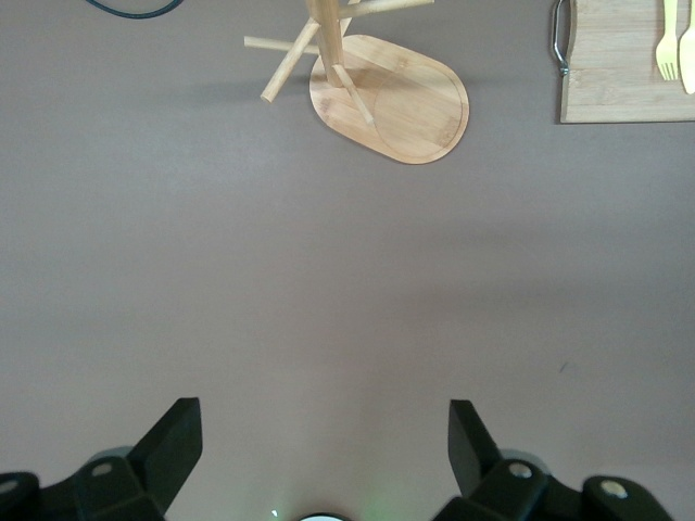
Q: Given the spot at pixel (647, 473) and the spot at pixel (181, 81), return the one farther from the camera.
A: The spot at pixel (647, 473)
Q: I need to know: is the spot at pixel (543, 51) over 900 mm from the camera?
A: No
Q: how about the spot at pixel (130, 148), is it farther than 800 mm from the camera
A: No
